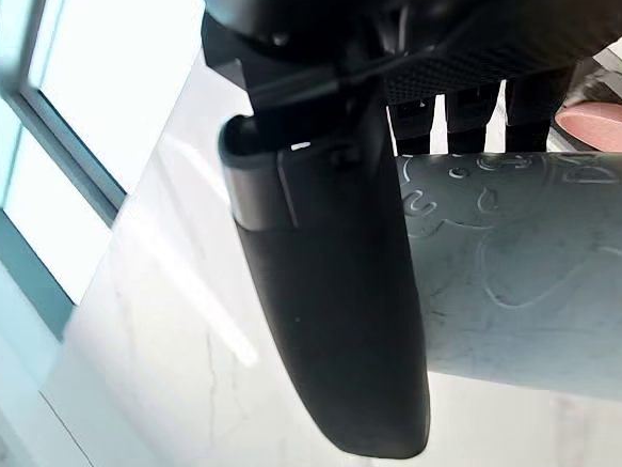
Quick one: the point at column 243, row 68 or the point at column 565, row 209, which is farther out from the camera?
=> The point at column 565, row 209 is the more distant one.
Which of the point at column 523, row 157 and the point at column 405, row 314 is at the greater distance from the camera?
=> It would be the point at column 523, row 157.
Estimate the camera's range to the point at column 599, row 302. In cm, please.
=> Depth: 7.5 cm.
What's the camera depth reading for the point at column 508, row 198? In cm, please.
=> Roughly 8.8 cm.
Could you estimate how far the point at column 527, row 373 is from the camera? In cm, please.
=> Around 8.4 cm.
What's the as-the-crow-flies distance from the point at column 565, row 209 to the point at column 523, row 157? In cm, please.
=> That's roughly 2.1 cm.
